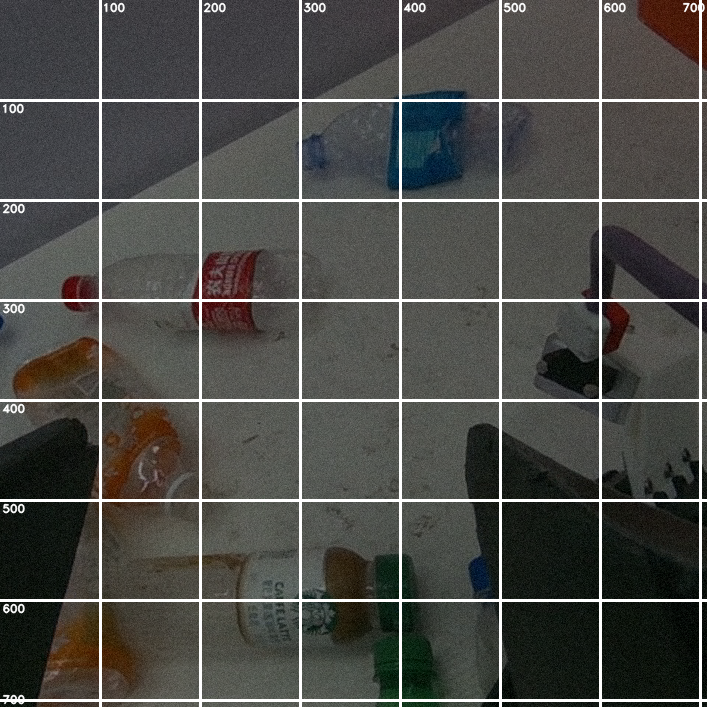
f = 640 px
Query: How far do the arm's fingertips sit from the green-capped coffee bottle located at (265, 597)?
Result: 21.9 centimetres
